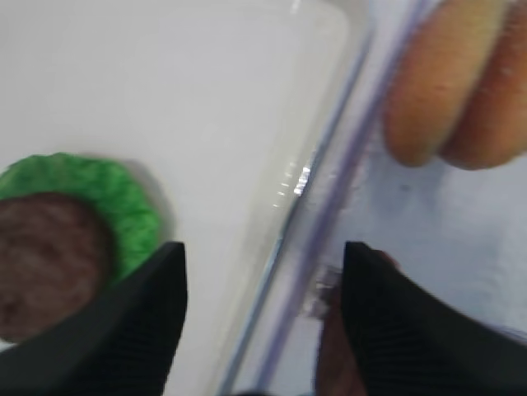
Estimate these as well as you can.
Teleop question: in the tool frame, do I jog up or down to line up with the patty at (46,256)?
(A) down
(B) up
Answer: A
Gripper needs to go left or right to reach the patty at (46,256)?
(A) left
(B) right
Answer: A
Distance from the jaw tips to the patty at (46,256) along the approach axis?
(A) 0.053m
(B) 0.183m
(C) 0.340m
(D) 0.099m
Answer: D
